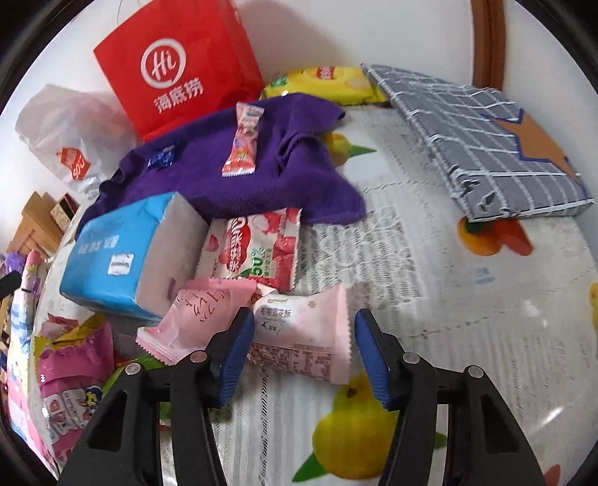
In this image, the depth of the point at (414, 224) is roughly 15.5 centimetres.
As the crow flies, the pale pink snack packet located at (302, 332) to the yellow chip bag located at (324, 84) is 33.1 centimetres.
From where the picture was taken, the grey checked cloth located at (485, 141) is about 16.8 centimetres away.
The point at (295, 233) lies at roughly 15.6 centimetres from the camera.
